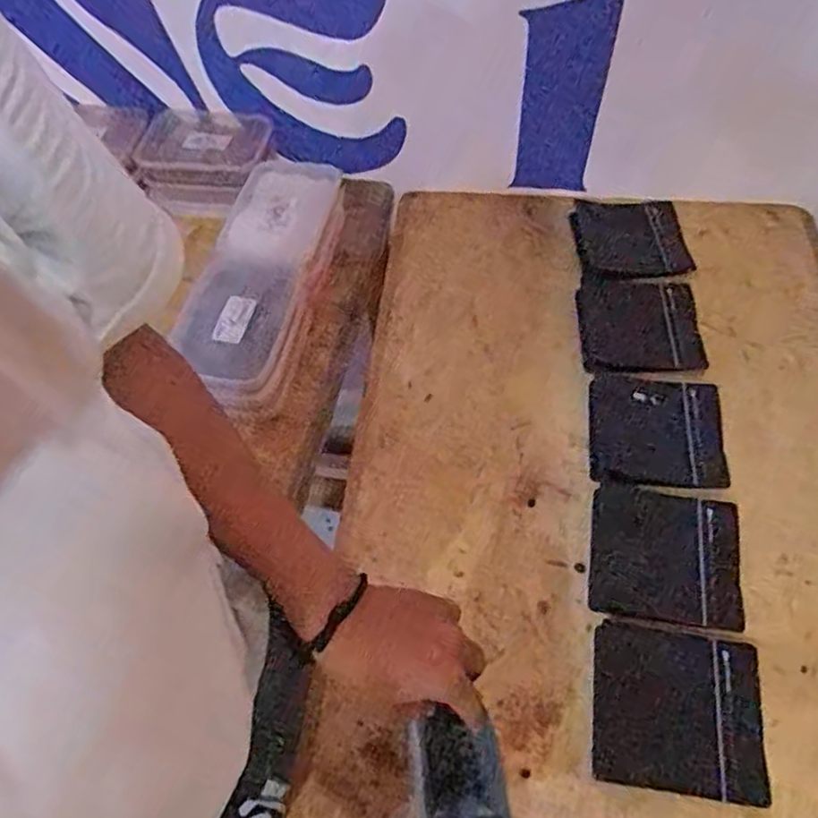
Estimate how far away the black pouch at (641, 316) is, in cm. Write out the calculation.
Edges: (578, 321), (697, 321)
Actual span ≈ 14.9 cm
Span in pixels = 697 - 578 = 119 px
Focal length ≈ 680 px
Distance = focal length · actual span / span in pixels = 680 · 14.9 / 119 = 85.1 cm
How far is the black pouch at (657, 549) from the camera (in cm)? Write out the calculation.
Edges: (590, 558), (740, 558)
Actual span ≈ 15.1 cm
Span in pixels = 740 - 590 = 150 px
Distance = focal length · actual span / span in pixels = 680 · 15.1 / 150 = 68.5 cm
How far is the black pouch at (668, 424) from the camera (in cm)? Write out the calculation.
Edges: (589, 432), (722, 432)
Actual span ≈ 15.0 cm
Span in pixels = 722 - 589 = 133 px
Distance = focal length · actual span / span in pixels = 680 · 15.0 / 133 = 76.7 cm
